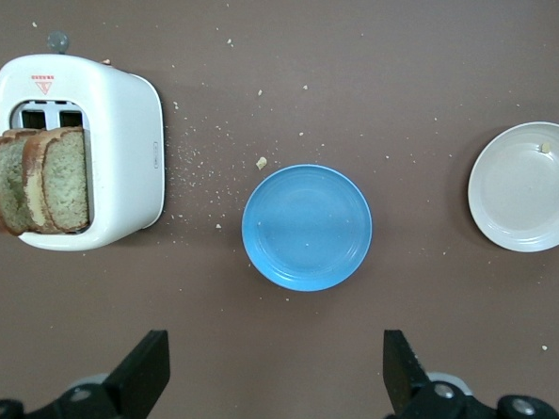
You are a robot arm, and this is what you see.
[request] Please say which way the bread slice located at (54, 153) must be moved horizontally for it to be centred in this photo.
A: right B: left
[reply] A
[request] To line up with the toaster, should the gripper slide right or left?
A: right B: left
[reply] B
[request] After the gripper moves 11 centimetres in its pointing direction, are the fingertips beyond the point level with the toaster?
A: No B: Yes
[reply] A
